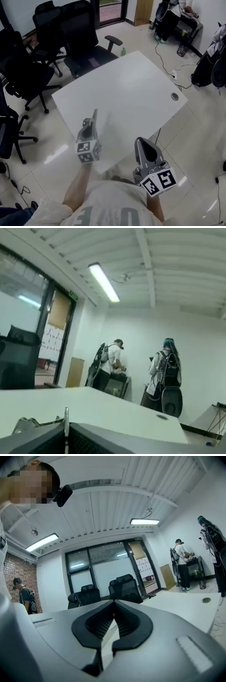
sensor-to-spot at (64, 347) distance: 295 centimetres.
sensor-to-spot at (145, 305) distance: 345 centimetres.
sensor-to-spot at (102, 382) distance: 235 centimetres.
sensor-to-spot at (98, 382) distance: 233 centimetres.
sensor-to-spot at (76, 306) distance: 324 centimetres.
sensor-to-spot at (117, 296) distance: 268 centimetres.
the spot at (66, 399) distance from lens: 43 centimetres.
